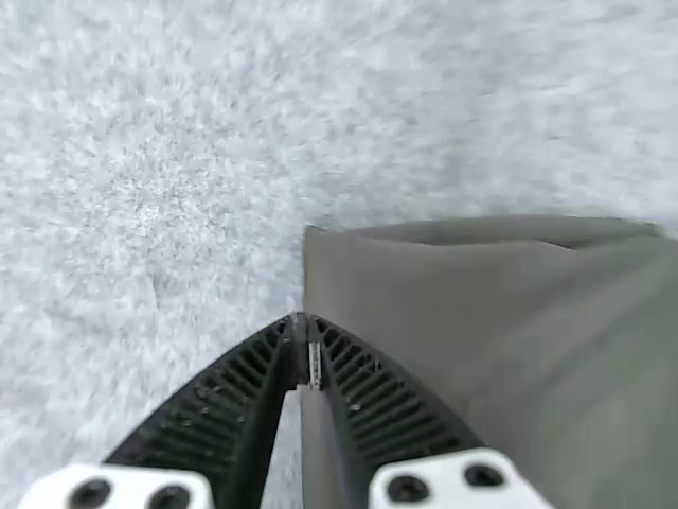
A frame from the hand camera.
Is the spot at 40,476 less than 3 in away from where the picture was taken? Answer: No
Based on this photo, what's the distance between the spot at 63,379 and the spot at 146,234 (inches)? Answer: About 2.2 in
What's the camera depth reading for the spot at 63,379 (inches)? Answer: About 6.6 in
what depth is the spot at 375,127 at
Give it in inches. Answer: About 7.4 in
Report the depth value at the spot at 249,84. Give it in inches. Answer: About 7.1 in
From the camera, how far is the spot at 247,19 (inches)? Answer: About 7.2 in
